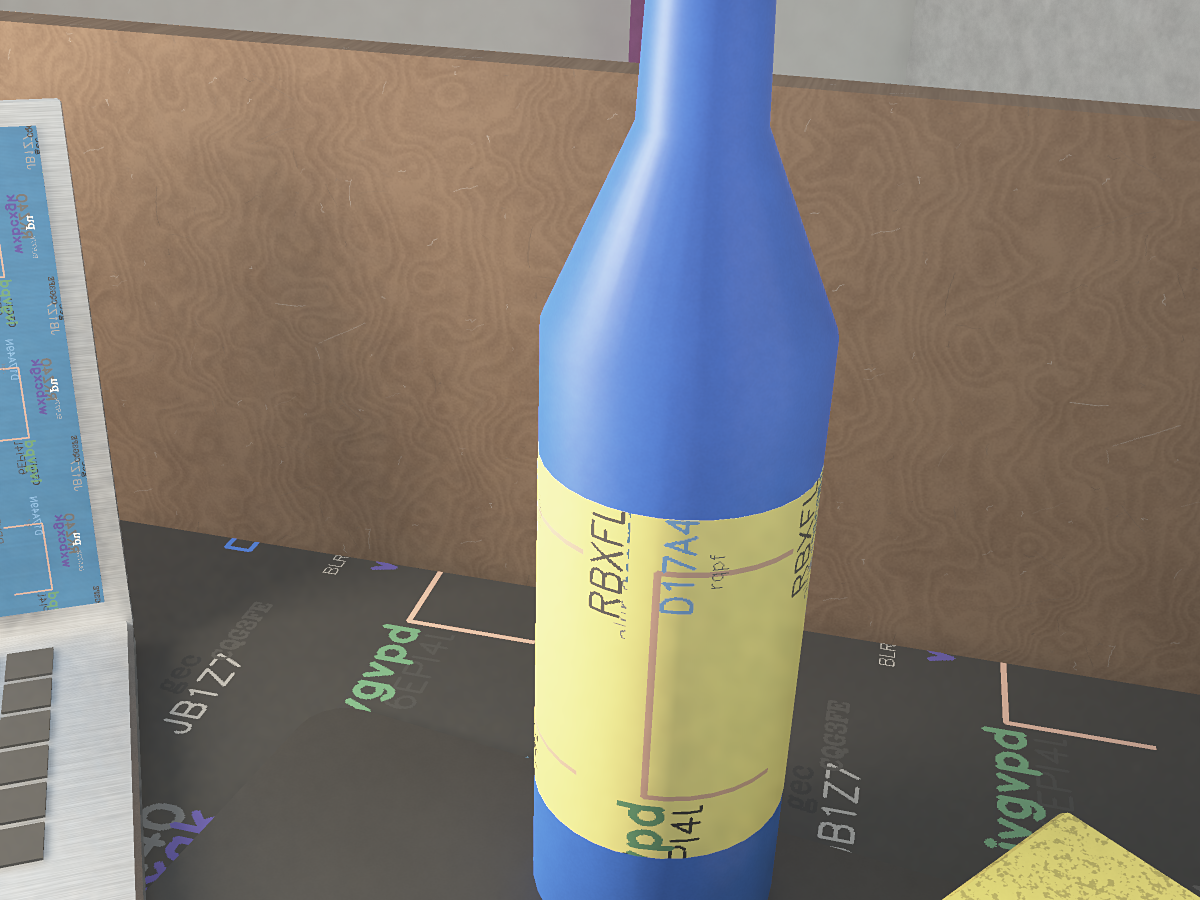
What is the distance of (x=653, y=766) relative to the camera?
36.0 centimetres

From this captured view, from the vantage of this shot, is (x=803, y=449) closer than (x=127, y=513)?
Yes

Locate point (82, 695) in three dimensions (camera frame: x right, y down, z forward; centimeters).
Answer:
(-18.3, 8.7, 47.4)

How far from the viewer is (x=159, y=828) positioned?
43.8 centimetres

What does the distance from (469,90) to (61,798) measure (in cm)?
28.9

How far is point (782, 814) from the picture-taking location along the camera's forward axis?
453 millimetres

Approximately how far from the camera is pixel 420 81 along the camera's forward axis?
1.684 ft

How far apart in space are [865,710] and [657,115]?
0.913 ft

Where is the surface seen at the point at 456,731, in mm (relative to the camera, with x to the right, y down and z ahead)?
(-52, 102, 485)

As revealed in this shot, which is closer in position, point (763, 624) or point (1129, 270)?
point (763, 624)

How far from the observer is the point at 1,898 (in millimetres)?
390

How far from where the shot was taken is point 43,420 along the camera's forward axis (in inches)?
19.26

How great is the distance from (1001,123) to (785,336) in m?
0.21

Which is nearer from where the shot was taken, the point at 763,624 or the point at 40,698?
the point at 763,624

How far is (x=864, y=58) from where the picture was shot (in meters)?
3.73

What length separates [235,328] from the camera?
583 mm

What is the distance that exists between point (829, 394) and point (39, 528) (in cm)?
31.4

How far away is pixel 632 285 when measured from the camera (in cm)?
30.9

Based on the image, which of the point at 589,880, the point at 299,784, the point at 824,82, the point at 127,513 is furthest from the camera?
the point at 127,513

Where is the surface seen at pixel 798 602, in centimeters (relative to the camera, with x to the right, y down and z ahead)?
(5.3, 4.1, 35.7)

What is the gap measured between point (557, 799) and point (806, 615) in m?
0.22

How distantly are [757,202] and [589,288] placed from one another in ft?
0.14

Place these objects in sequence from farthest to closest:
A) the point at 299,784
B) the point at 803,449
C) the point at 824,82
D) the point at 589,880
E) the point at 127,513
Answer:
the point at 127,513 → the point at 824,82 → the point at 299,784 → the point at 589,880 → the point at 803,449
